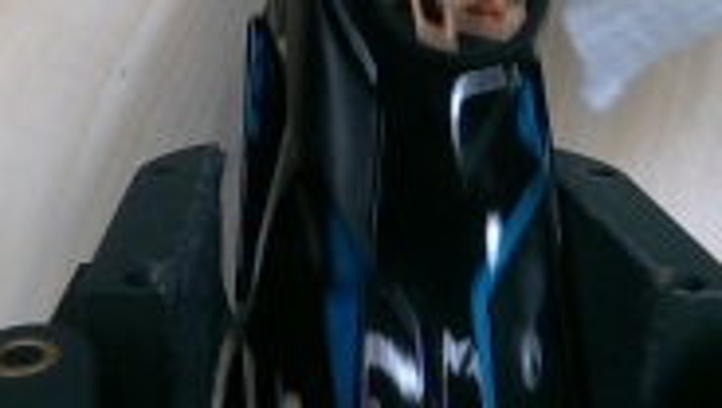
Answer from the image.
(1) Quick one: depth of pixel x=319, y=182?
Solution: About 0.078 m.
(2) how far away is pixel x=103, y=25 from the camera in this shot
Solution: About 0.166 m.
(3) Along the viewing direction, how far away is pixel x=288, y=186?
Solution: About 0.081 m.
